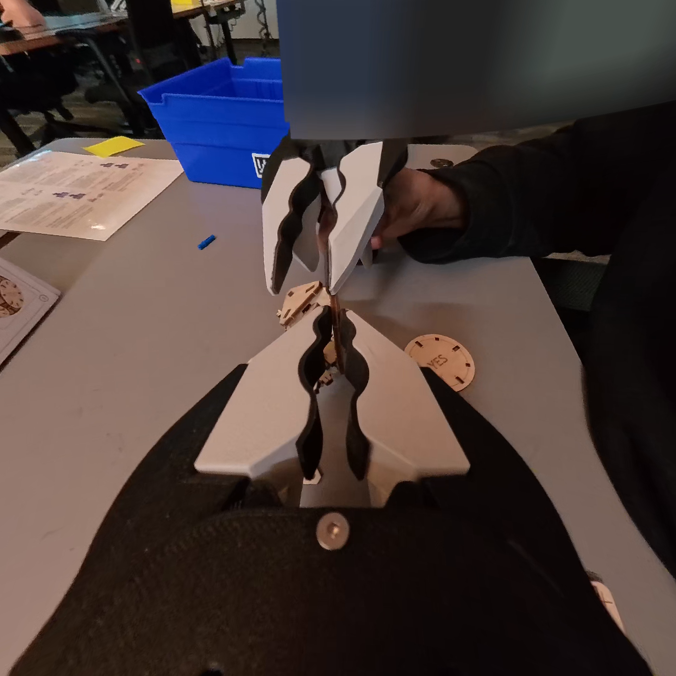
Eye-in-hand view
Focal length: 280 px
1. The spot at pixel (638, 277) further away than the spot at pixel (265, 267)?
yes
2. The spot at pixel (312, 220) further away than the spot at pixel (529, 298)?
no
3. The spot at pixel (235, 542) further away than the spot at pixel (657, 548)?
no
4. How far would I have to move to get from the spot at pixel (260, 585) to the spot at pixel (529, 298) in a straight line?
295 mm
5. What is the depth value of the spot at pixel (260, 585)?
44 mm
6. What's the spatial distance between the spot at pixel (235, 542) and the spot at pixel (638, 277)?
268 mm
